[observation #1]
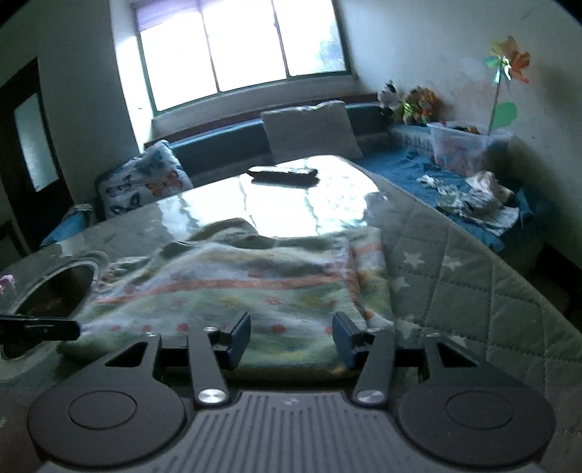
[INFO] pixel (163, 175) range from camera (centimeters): 155.4
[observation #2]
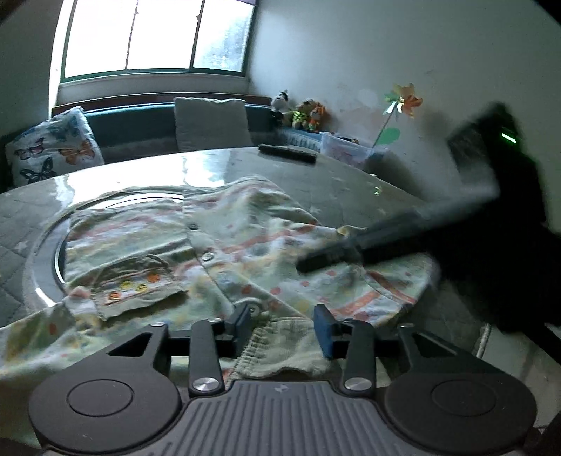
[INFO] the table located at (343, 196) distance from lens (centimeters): 49.5
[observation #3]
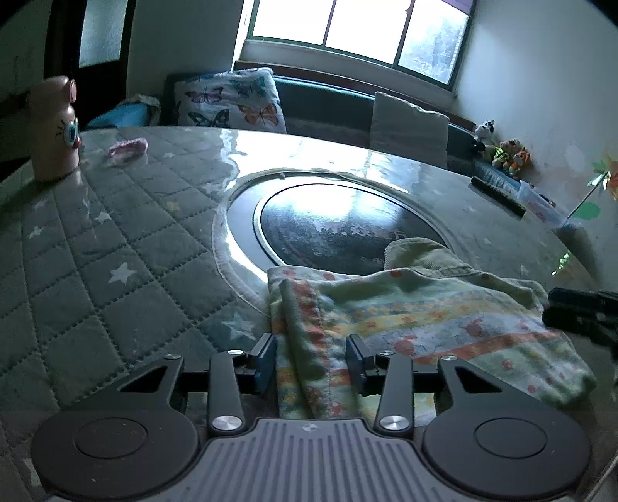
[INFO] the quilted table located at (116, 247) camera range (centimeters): 21.1
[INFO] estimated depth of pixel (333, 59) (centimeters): 198.8
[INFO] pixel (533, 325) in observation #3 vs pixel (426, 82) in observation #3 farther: pixel (426, 82) in observation #3
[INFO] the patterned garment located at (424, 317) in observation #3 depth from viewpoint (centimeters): 20.1
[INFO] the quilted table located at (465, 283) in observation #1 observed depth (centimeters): 19.4
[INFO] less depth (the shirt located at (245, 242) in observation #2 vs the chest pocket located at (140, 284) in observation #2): chest pocket
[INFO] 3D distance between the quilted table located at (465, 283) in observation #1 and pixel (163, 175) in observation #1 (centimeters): 175.2
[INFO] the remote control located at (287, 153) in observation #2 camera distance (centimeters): 69.3
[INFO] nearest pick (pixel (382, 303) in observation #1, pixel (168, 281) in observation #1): pixel (382, 303) in observation #1
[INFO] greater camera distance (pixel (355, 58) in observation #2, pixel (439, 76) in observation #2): pixel (355, 58) in observation #2
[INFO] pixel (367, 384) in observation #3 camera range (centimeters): 10.3
